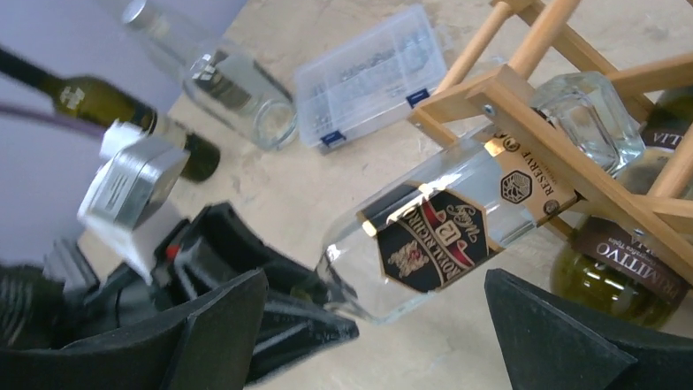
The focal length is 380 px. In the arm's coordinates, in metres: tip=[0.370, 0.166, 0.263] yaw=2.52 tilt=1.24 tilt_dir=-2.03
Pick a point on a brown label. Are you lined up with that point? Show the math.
Brown label: pixel (605, 241)
Where the gripper would land if lowered straight down: (495, 333)
Gap right in the image ~ 0.094 m
Gap up in the image ~ 0.040 m
Image right, in the arm's axes = (cos(yaw), sin(yaw)) = (cos(2.52), sin(2.52)) = (-0.813, 0.582)
Image up, in the arm's axes = (-sin(yaw), cos(yaw)) = (-0.582, -0.813)
Move = gap right * image right + gap up * image up = 0.094 * (-0.813, 0.582) + 0.040 * (-0.582, -0.813) = (-0.100, 0.022) m
Goal = tip + move = (0.370, 0.166) + (-0.100, 0.022) = (0.270, 0.188) m
Distance to move = sqrt((-0.100)**2 + 0.022**2) = 0.102 m
Lined up (within 0.02 m)? 0.102 >= 0.02, so no
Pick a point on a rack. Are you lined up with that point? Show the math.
Rack: pixel (492, 94)
Where the gripper would land if lowered straight down: (495, 333)
Gap right in the image ~ 0.052 m
Gap up in the image ~ 0.078 m
Image right, in the arm's axes = (cos(yaw), sin(yaw)) = (cos(2.52), sin(2.52)) = (-0.813, 0.582)
Image up, in the arm's axes = (-sin(yaw), cos(yaw)) = (-0.582, -0.813)
Move = gap right * image right + gap up * image up = 0.052 * (-0.813, 0.582) + 0.078 * (-0.582, -0.813) = (-0.088, -0.033) m
Goal = tip + move = (0.370, 0.166) + (-0.088, -0.033) = (0.282, 0.133) m
Distance to move = sqrt((-0.088)**2 + (-0.033)**2) = 0.094 m
Lined up (within 0.02 m)? 0.094 >= 0.02, so no
